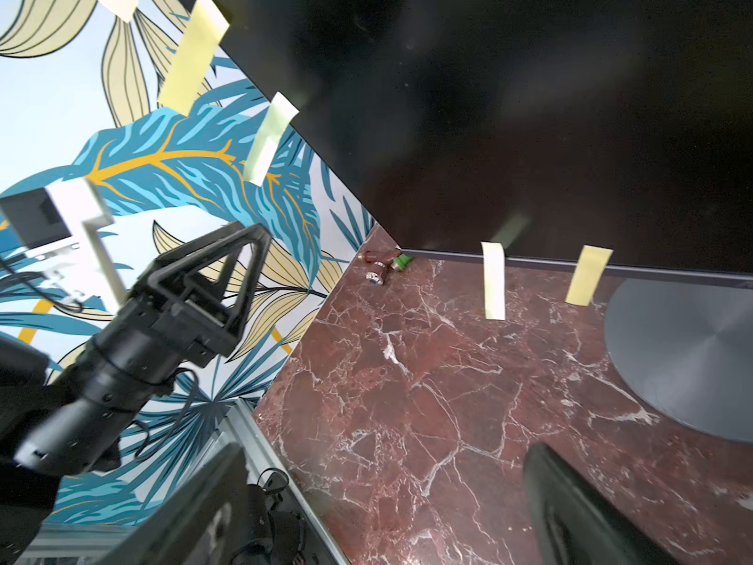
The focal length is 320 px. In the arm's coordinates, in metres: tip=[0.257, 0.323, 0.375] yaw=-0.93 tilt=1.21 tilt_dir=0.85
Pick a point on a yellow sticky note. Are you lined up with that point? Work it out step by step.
Yellow sticky note: at (207, 26)
Going straight down, the gripper lands at: (553, 532)
Offset right in the picture: about -0.077 m
Offset up in the picture: about 0.223 m
Picture right, in the arm's axes = (cos(yaw), sin(yaw)) = (cos(-0.93), sin(-0.93)) = (0.598, -0.802)
Picture up, in the arm's axes = (-sin(yaw), cos(yaw)) = (0.802, 0.598)
Move = offset right * picture right + offset up * picture up = -0.077 * (0.598, -0.802) + 0.223 * (0.802, 0.598) = (0.133, 0.195) m
Target = tip + move = (0.257, 0.323) + (0.133, 0.195) = (0.390, 0.518) m
Length of the move = sqrt(0.133^2 + 0.195^2) = 0.236 m
Lined up (within 0.02 m)? 0.236 >= 0.02, so no
